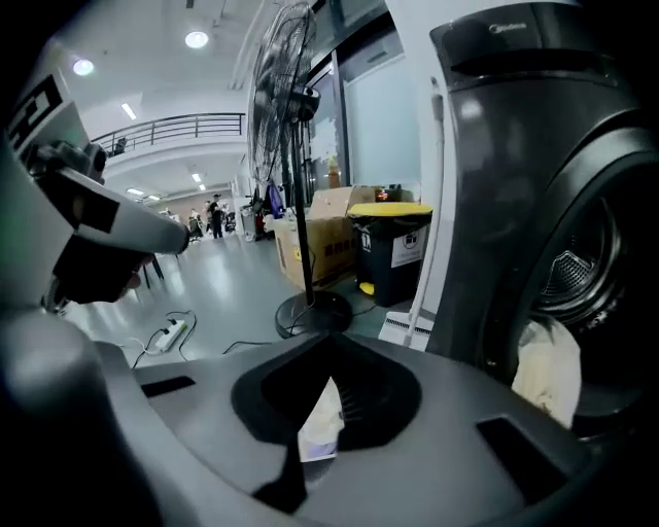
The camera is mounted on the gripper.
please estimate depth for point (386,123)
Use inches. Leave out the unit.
43.1
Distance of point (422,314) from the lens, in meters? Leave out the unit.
0.764
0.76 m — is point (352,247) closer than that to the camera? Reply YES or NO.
NO.
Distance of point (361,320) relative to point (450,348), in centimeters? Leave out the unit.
60.8
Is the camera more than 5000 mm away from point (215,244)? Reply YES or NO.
NO.
